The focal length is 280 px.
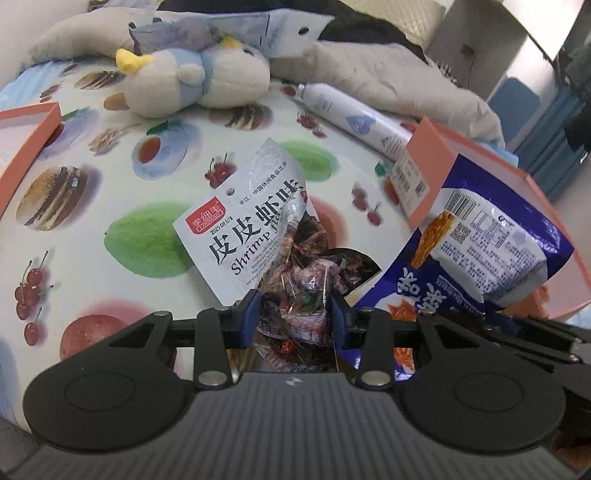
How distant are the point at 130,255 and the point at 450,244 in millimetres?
252

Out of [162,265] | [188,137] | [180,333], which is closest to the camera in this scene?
[180,333]

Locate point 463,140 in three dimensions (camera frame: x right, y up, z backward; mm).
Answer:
(263, 144, -361)

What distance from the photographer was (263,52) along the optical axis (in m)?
0.397

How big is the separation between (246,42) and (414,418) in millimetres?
464

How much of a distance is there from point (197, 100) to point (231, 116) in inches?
2.28

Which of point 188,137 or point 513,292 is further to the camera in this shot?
point 188,137

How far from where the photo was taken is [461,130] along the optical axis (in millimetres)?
682

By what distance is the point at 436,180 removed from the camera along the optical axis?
0.303 meters

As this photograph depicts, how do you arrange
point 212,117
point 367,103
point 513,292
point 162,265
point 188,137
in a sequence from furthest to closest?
point 367,103
point 212,117
point 188,137
point 162,265
point 513,292

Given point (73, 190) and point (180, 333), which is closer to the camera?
point (180, 333)

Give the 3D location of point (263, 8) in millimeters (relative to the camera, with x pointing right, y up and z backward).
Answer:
(-79, 554, -517)

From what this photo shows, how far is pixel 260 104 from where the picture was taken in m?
0.432

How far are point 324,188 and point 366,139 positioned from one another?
15.6 cm

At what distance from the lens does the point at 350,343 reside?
10.1 centimetres

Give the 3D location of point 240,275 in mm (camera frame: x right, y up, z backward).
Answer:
(-36, -28, -176)

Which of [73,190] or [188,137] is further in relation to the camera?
[188,137]

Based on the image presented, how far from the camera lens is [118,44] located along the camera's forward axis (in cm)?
37.3

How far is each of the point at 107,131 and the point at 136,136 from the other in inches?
1.93

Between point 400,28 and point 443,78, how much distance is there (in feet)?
3.845

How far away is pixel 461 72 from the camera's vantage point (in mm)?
1627

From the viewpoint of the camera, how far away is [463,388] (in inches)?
1.92

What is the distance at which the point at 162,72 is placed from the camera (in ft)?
0.891
